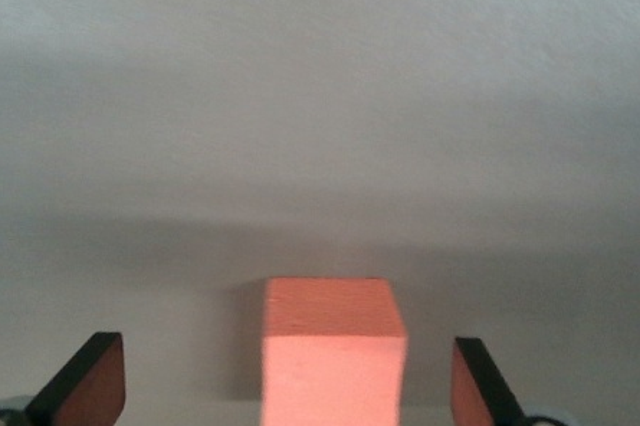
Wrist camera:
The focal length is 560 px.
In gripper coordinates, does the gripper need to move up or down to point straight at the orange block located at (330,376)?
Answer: down
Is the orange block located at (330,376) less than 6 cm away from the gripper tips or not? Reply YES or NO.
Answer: NO
